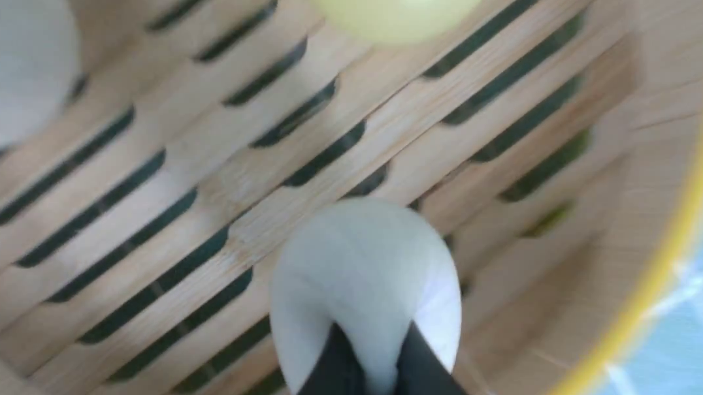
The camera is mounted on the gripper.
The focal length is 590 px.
- distance camera point 328,32
(A) 17.7 centimeters
(B) 8.7 centimeters
(C) 4.2 centimeters
(D) 2.1 centimeters
- (A) 17.7 centimeters
- distance camera point 579,126
(A) 1.8 centimeters
(B) 8.5 centimeters
(C) 3.9 centimeters
(D) 18.5 centimeters
- (D) 18.5 centimeters
- distance camera point 240,210
(A) 5.0 centimeters
(B) 7.6 centimeters
(C) 17.7 centimeters
(D) 11.6 centimeters
- (C) 17.7 centimeters
- distance camera point 4,306
(A) 5.5 centimeters
(B) 16.9 centimeters
(C) 9.6 centimeters
- (B) 16.9 centimeters
- distance camera point 468,331
(A) 35.6 centimeters
(B) 18.2 centimeters
- (B) 18.2 centimeters
- distance camera point 13,169
(A) 16.7 centimeters
(B) 47.3 centimeters
(C) 28.1 centimeters
- (A) 16.7 centimeters
- How far back from the lens is point 206,223?
(A) 11.4 centimeters
(B) 17.6 centimeters
- (B) 17.6 centimeters
- Point 468,331 and point 240,210: distance?
(A) 13.8 centimeters
(B) 2.6 centimeters
(C) 4.5 centimeters
(D) 7.9 centimeters
- (D) 7.9 centimeters
